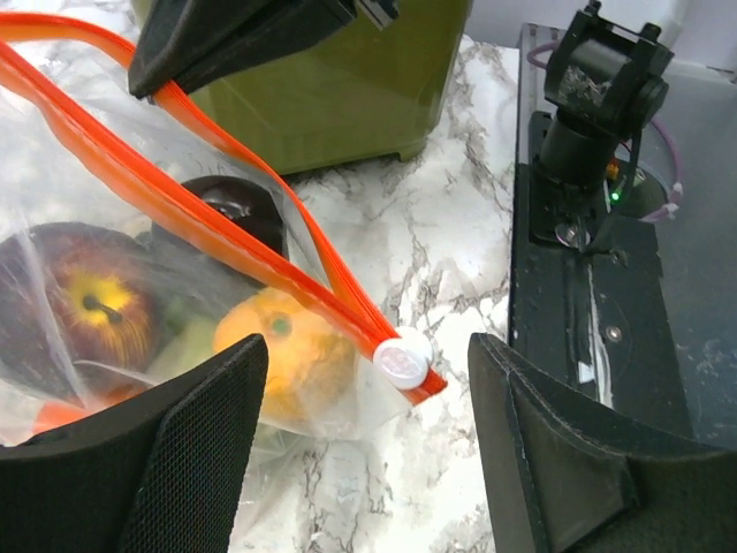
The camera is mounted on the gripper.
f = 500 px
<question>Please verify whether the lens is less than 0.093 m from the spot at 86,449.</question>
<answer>yep</answer>
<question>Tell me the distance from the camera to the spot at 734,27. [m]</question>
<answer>0.600</answer>
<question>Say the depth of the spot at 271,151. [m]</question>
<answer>0.401</answer>
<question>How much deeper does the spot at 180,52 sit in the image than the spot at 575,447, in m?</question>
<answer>0.111</answer>
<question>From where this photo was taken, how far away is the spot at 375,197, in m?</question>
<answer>0.443</answer>
